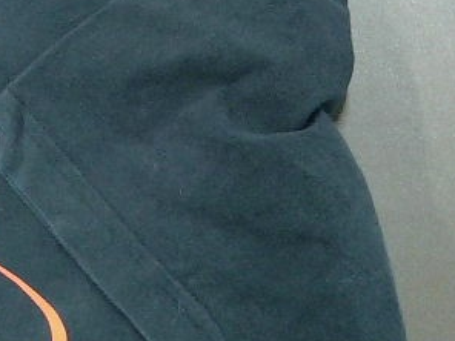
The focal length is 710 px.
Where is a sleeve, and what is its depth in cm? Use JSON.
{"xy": [172, 142], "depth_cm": 27.8}
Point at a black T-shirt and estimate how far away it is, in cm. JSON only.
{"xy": [25, 252], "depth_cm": 29.7}
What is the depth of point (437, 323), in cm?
25.3
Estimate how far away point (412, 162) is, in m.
0.266
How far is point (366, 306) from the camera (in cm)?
23.7
